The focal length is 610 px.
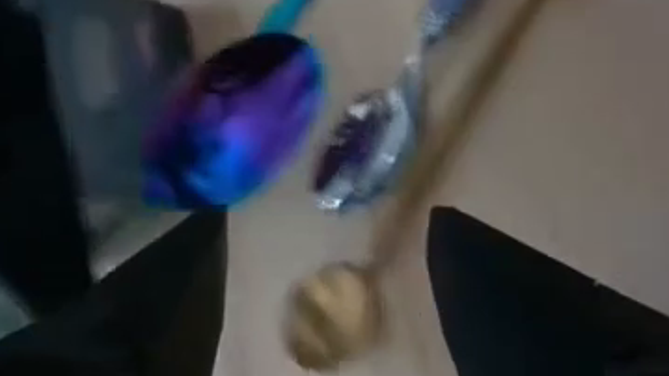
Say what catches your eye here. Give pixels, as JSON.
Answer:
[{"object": "held spoon", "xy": [239, 140]}]

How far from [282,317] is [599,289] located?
0.203 m

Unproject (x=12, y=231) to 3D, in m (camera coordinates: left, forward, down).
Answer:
(0.077, 0.138, 0.011)

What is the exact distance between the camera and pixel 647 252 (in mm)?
148

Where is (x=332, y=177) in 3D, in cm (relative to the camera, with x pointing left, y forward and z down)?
(0.1, 21.6, -0.4)

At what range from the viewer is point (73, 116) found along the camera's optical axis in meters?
0.283

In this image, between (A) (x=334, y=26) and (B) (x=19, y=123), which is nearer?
(B) (x=19, y=123)

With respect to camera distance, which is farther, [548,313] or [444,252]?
[444,252]

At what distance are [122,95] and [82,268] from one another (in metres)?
0.174

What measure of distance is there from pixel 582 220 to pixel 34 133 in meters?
0.140

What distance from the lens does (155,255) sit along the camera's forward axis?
8.2cm

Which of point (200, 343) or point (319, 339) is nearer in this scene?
point (200, 343)

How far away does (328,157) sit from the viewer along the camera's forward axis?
0.725 feet

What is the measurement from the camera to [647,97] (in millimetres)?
146

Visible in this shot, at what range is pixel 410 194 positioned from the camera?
20.5 centimetres

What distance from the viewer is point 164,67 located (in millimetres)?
322

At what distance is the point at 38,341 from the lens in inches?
2.35

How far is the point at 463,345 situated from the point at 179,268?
0.148 feet
